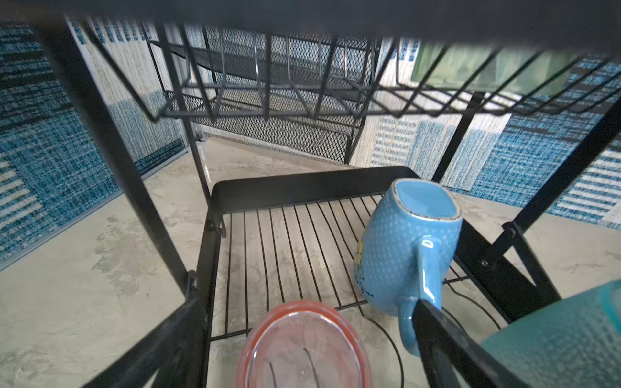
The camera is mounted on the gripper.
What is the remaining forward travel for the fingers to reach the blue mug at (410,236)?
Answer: 73 mm
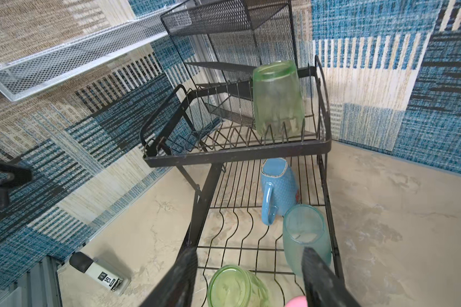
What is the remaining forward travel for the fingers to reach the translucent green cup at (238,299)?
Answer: 80 mm
